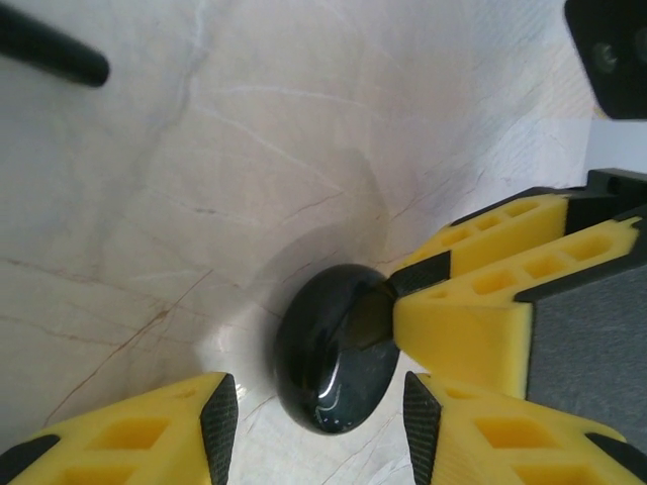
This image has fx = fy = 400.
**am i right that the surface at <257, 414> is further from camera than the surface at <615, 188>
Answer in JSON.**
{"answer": false}

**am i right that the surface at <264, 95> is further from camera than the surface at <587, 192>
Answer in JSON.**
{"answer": false}

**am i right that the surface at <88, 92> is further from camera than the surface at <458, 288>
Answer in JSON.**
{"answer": false}

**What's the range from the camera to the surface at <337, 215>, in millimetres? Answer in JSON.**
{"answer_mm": 120}

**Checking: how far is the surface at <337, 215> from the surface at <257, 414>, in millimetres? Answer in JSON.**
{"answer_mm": 62}

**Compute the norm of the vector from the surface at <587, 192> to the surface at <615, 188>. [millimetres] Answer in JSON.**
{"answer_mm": 9}

